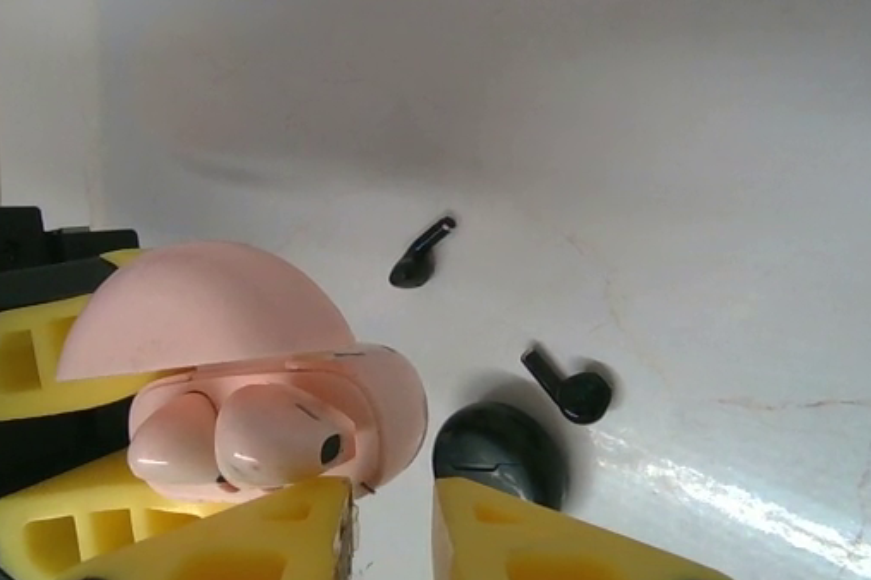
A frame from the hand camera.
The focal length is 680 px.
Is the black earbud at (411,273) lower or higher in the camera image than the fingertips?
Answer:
higher
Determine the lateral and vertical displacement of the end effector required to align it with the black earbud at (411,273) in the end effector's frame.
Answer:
0.008 meters to the right, 0.043 meters down
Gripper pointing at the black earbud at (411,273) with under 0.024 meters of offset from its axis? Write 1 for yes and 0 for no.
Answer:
0
